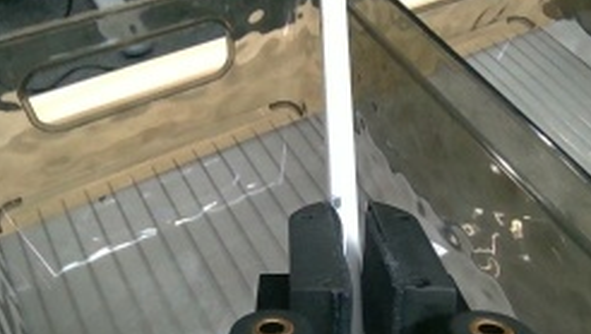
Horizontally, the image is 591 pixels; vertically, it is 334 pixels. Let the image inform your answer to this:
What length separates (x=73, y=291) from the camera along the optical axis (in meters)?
0.201

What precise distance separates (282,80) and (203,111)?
0.132ft

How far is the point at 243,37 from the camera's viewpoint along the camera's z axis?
225 mm

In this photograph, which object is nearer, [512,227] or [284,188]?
[512,227]

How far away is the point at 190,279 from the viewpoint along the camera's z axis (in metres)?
0.207

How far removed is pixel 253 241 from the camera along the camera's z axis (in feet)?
0.718

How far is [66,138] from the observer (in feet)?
0.716

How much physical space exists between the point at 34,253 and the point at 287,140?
121 millimetres

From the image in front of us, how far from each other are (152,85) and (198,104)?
0.023 meters

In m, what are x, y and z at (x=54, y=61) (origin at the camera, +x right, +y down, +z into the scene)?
(-0.088, -0.038, 0.194)

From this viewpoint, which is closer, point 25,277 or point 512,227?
point 512,227

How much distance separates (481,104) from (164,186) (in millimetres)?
137

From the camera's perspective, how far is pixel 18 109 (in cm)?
20.1

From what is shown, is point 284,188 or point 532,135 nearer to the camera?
point 532,135

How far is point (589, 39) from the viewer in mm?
321

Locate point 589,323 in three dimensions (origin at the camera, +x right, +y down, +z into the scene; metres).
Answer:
(0.090, 0.048, 0.154)

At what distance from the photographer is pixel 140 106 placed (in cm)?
22.5
